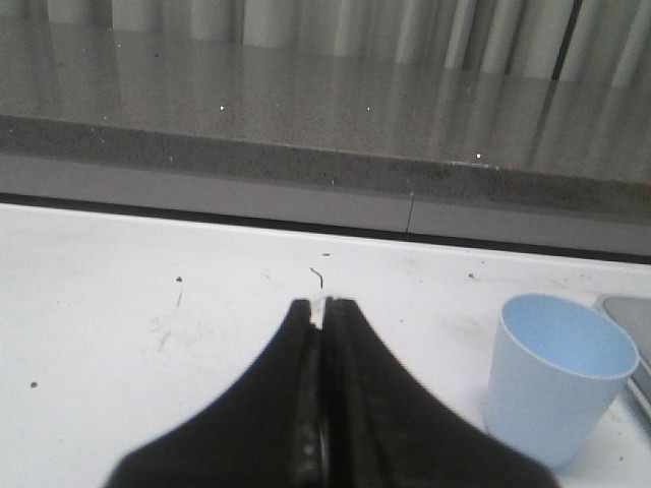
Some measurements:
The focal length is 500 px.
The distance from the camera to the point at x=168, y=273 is 45.0 cm.
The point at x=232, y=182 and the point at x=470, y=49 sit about 77.9 cm from each other.
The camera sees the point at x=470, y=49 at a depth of 109.7 cm.
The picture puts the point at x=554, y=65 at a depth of 110.2 cm.
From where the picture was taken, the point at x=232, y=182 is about 53.0 cm away.
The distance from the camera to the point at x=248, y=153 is 51.2 cm.
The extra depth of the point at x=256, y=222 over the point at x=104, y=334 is 18.1 cm.
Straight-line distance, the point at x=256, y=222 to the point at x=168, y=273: 13.0 cm.
